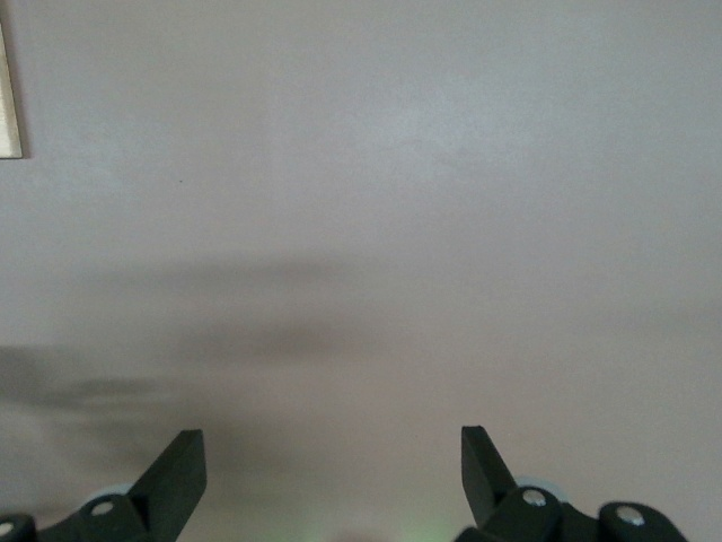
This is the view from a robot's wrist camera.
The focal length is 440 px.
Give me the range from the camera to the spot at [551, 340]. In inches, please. ~22.1 in
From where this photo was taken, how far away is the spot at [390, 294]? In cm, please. ~55.0 cm
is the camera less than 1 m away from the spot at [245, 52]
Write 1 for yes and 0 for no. 1
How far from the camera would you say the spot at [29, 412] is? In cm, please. ~57.9 cm
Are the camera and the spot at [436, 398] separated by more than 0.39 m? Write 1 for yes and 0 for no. 1
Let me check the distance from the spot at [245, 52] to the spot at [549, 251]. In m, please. ~0.432 m
